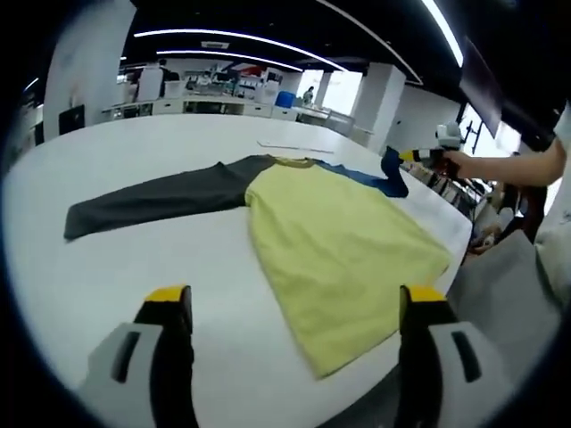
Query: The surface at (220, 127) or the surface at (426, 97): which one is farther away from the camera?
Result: The surface at (426, 97).
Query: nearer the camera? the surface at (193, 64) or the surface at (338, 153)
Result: The surface at (338, 153).
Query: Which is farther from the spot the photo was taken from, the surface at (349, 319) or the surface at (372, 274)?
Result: The surface at (372, 274).
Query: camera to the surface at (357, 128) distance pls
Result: 3.684 m.
